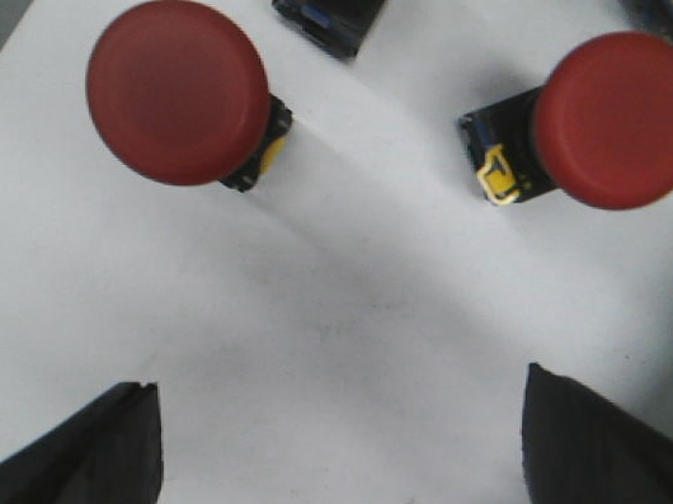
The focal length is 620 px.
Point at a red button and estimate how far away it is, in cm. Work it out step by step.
Position in the image: (178, 92)
Opposite edges: (110, 25), (245, 159)
Apparent span = sqrt((245 - 110)^2 + (159 - 25)^2) = 190 px
Real span: about 3.8 cm
Distance from the camera = focal length * real span / apparent span = 620 * 3.8 / 190 = 12.4 cm
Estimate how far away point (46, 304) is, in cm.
21.1
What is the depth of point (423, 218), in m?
0.213
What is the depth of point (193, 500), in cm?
22.3
